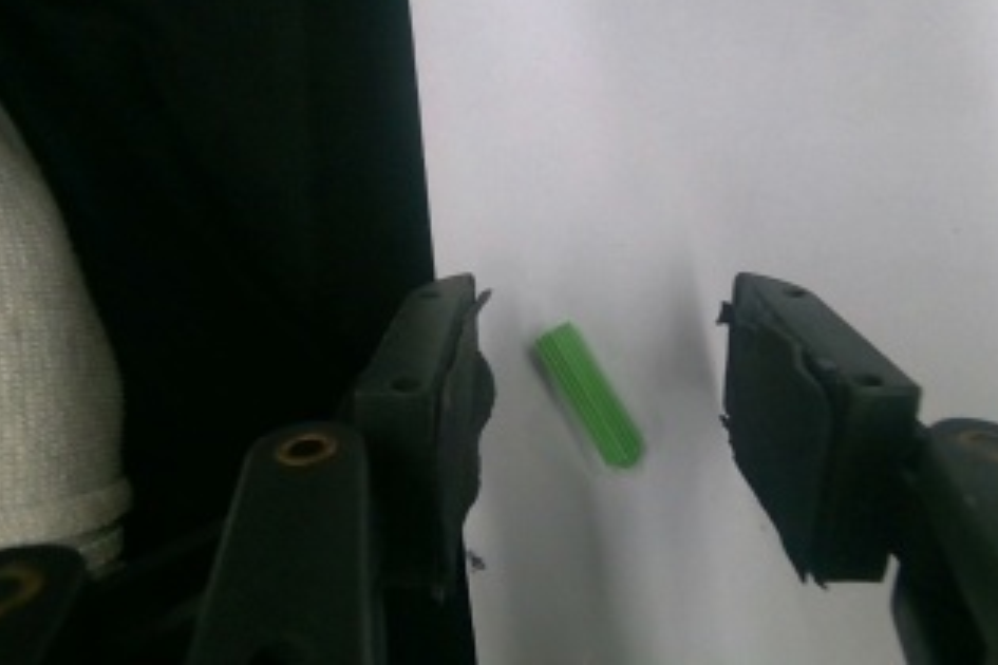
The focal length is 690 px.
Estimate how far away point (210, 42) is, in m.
0.228
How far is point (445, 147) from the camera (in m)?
0.121
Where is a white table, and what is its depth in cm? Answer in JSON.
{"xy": [857, 96], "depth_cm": 11.8}
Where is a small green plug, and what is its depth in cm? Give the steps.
Location: (590, 394)
Edges: (550, 330), (630, 463)
Span in pixels = √((630 − 550)² + (463 − 330)²) = 155 px
Physical span ≈ 2.6 cm
Distance = focal length × physical span / span in pixels = 690 × 2.6 / 155 = 11.6 cm
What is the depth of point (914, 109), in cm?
11.8
